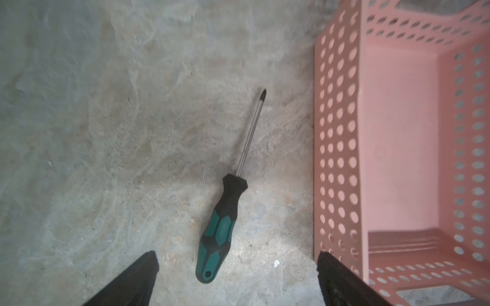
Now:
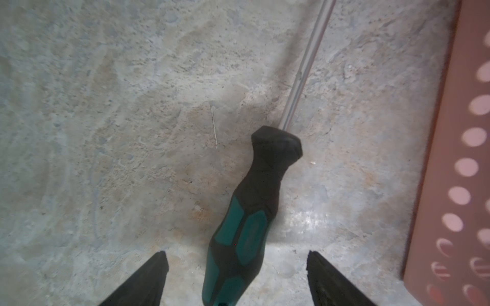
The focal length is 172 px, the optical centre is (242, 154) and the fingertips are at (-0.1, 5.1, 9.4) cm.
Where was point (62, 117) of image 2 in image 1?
[117, 170]
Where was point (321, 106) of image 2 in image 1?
[258, 162]
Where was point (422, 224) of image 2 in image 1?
[316, 223]
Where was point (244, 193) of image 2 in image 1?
[219, 207]
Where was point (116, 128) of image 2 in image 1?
[148, 175]
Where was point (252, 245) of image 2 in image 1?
[224, 235]
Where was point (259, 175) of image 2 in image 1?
[227, 198]
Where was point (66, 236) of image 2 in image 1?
[106, 243]
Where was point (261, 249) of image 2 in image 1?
[229, 237]
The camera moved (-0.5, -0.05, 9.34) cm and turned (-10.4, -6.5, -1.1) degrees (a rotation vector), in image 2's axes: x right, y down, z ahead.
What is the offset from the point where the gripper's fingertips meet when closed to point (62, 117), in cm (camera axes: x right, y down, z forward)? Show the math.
Same point in image 1: (117, 170)
Lens distortion: small
Without the rotation = (117, 170) rotated by (10.4, 6.5, 1.1) degrees = (145, 137)
Disparity in x = 145 - 62 = 83 px
Pixels from centre = 145 - 242 = -97 px
Depth = (focal length * move right - pixels from centre * move ahead) / disparity = (172 * (-0.5) - (-97) * 9.34) / 83 = (-86 - (-905.98)) / 83 = 819.98 / 83 = 9.9 cm
Right of the camera = (x - centre x) * depth / focal length = (62 - 242) * 9.9 / 172 = -10.4 cm
Down from the camera = (y - centre y) * depth / focal length = (117 - 154) * 9.9 / 172 = -2.1 cm
Offset = (right, down, depth) - fingertips = (-10.4, -2.1, 9.9) - (-0.1, 5.1, 9.4) = (-10.3, -7.2, 0.5) cm
Is that point where the fingertips would close? no
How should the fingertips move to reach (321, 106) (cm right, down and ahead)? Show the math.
Same point in image 1: (258, 162)
Lens distortion: small
Without the rotation = (258, 162) rotated by (10.4, 6.5, 1.1) degrees = (278, 131)
Disparity in x = 278 - 321 = -43 px
Pixels from centre = 278 - 242 = 36 px
Depth = (focal length * move right - pixels from centre * move ahead) / disparity = (172 * (-0.5) - 36 * 9.34) / (-43) = (-86 - 336.24) / (-43) = -422.24 / (-43) = 9.8 cm
Right of the camera ~ 4.6 cm
Down from the camera ~ -2.6 cm
Offset = (right, down, depth) - fingertips = (4.6, -2.6, 9.8) - (-0.1, 5.1, 9.4) = (4.7, -7.7, 0.4) cm
Is that point where the fingertips would close? no
